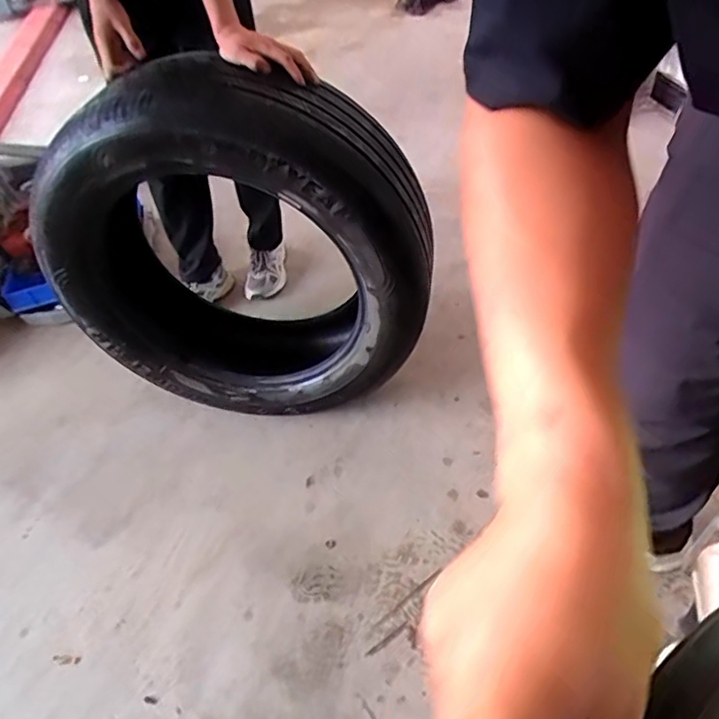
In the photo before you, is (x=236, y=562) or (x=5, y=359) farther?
(x=5, y=359)

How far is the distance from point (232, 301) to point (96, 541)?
703 millimetres

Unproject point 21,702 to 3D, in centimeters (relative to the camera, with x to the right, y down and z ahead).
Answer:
(-56.5, 57.4, 95.5)

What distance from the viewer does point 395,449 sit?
1.20m

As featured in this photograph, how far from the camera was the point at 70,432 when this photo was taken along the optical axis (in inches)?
51.72

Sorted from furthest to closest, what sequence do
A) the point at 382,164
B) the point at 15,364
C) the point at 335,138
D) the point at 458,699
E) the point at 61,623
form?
1. the point at 15,364
2. the point at 61,623
3. the point at 382,164
4. the point at 335,138
5. the point at 458,699

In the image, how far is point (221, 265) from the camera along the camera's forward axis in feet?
5.26

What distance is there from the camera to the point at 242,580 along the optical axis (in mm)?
1054

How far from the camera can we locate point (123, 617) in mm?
1030

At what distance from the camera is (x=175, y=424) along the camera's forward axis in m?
1.29

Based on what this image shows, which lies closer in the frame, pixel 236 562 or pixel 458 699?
pixel 458 699

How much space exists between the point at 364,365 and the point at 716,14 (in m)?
0.92

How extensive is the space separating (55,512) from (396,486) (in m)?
0.71

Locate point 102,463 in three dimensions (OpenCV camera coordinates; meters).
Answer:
(-0.569, 0.230, 1.263)

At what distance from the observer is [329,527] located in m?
1.10

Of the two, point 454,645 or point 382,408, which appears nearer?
point 454,645

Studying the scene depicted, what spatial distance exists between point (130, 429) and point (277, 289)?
56.9cm

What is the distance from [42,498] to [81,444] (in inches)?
5.29

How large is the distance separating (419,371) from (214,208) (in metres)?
0.72

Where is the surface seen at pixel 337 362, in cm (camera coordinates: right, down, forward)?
(-4.3, 0.6, 114.0)

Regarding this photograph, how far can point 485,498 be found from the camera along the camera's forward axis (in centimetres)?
111.3

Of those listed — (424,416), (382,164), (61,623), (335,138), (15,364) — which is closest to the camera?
(335,138)

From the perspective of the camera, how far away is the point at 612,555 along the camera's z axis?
0.21 metres
